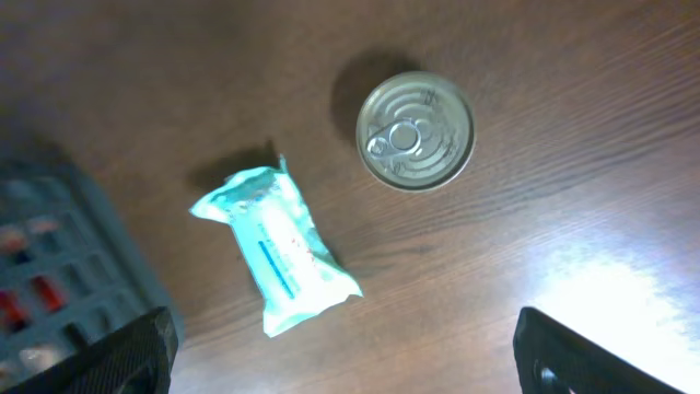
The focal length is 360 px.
Q: In the camera image, if the gripper moves a little to the left, is it moving toward or away from the package?
A: toward
Q: Nudging the package sideways with fingers on its right side in the camera's view: toward the gripper or away from the gripper?
A: away from the gripper
